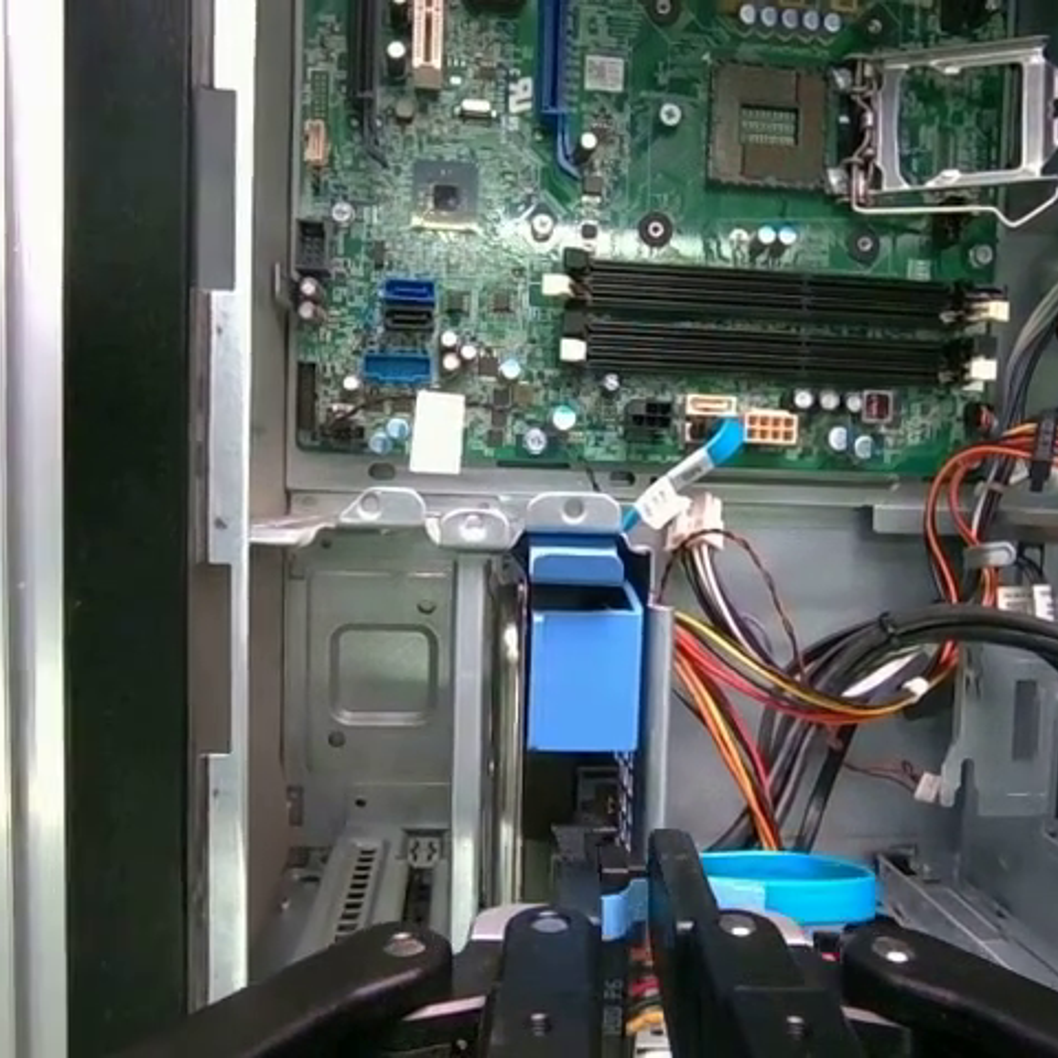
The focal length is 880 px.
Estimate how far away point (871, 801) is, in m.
0.330
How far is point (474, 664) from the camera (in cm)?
16.1
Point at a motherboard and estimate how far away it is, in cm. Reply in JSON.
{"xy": [574, 219], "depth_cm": 29.2}
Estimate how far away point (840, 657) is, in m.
0.271
